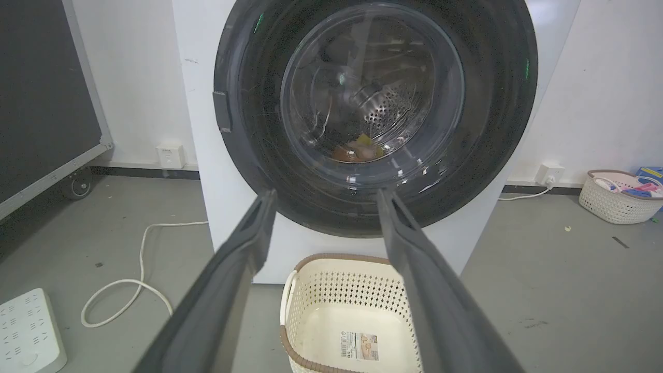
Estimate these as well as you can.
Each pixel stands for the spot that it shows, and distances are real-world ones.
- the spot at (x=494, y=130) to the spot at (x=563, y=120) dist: 0.938 metres
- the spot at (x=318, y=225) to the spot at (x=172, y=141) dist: 0.847 metres
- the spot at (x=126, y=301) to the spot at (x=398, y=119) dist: 0.755 metres
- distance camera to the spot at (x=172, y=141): 1.017 metres
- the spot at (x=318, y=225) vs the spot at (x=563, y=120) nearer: The spot at (x=318, y=225)
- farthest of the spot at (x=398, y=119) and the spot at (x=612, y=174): The spot at (x=612, y=174)
